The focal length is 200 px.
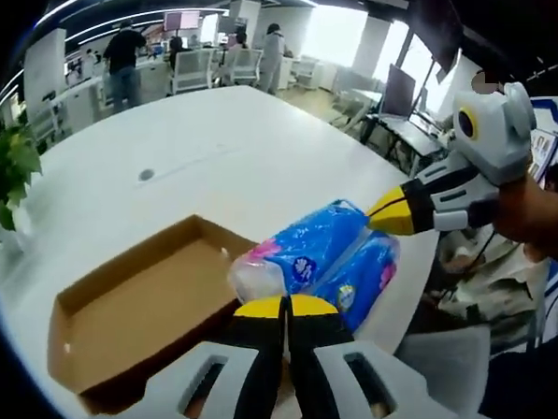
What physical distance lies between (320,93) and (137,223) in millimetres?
4900

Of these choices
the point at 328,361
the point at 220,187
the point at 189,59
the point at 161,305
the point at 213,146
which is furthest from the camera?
the point at 189,59

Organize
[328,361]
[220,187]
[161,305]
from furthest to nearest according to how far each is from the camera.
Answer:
[220,187] → [161,305] → [328,361]

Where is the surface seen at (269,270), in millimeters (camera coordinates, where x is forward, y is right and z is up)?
(119, -6, -38)

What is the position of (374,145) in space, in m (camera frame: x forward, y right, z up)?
(2.525, 1.381, 0.932)

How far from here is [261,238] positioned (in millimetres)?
335

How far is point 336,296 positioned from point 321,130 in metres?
0.685

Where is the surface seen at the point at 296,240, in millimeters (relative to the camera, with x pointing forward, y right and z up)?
(133, 12, -21)

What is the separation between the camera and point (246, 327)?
2.88 inches

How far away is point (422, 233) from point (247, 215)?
1.442ft

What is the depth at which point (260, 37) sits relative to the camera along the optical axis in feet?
7.767

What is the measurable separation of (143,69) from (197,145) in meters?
2.616

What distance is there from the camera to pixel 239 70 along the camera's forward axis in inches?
93.23

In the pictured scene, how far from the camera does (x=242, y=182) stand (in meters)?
0.420

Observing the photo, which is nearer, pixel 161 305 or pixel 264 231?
pixel 161 305

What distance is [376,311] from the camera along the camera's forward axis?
10.62 inches

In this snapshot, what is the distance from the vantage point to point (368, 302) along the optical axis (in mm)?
129

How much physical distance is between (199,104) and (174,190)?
0.536 m

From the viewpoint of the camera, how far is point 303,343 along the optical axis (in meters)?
0.062

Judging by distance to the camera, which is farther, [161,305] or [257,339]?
[161,305]

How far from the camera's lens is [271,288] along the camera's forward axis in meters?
0.116

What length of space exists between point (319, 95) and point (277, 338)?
15.421 ft

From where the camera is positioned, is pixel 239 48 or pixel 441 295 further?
pixel 239 48
